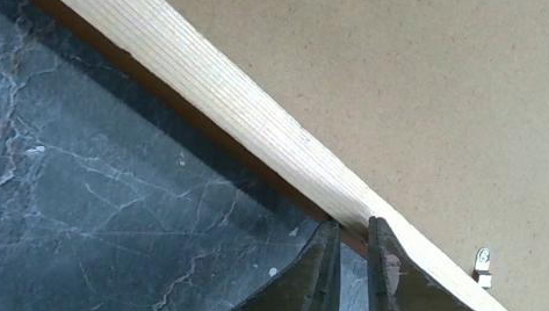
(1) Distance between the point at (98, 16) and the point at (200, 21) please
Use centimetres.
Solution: Best guess: 2.6 centimeters.
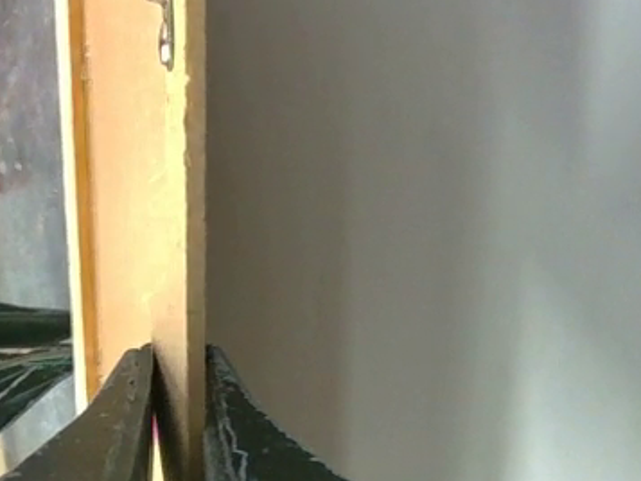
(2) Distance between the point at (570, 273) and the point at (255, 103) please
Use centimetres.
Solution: Best guess: 13.1 centimeters.
